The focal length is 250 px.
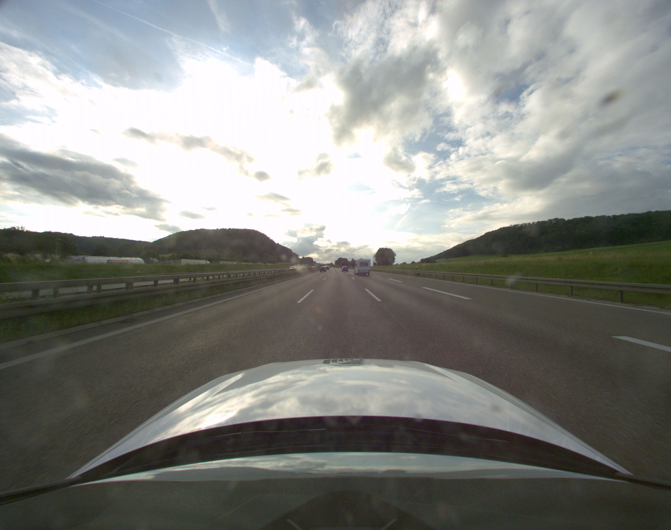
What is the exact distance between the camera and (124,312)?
25.7ft

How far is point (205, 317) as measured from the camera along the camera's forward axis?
25.3ft

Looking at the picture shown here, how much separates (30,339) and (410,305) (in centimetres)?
1000

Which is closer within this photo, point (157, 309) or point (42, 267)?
point (157, 309)

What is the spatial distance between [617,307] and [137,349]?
13.4 m

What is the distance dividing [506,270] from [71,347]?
2999 centimetres

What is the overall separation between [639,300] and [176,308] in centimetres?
1725

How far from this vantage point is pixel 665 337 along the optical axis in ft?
15.9

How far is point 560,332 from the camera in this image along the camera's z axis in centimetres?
533

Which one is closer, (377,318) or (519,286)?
(377,318)

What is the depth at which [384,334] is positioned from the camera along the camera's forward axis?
5455 mm

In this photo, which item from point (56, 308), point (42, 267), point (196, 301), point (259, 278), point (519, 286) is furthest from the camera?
point (42, 267)

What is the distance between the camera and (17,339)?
5224 millimetres

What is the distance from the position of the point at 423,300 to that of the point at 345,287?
26.2 feet

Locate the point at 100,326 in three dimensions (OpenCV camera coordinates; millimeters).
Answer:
(-6393, 1667, 6681)

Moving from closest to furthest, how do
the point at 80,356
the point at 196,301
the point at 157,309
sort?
the point at 80,356 < the point at 157,309 < the point at 196,301

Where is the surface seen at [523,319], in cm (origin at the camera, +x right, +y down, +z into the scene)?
(485, 146, 663)

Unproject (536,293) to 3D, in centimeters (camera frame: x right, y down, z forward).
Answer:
(945, 144, 1207)

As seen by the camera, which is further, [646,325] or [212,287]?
[212,287]

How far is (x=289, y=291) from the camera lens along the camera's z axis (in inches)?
601

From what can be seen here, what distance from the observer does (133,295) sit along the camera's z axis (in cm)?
861

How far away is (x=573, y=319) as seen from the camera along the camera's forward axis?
6.53 metres

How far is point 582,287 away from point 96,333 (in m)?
19.5
